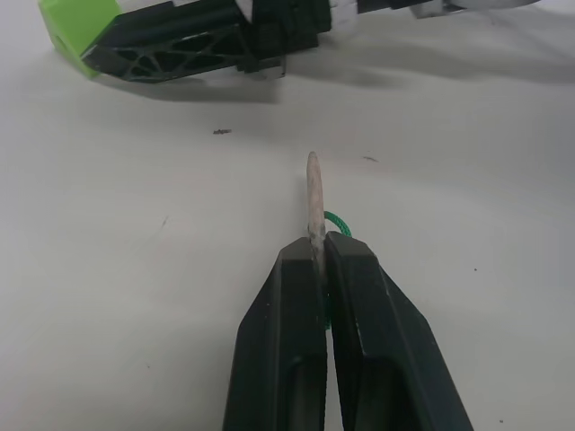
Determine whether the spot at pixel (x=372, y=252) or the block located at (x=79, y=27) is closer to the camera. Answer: the spot at pixel (x=372, y=252)
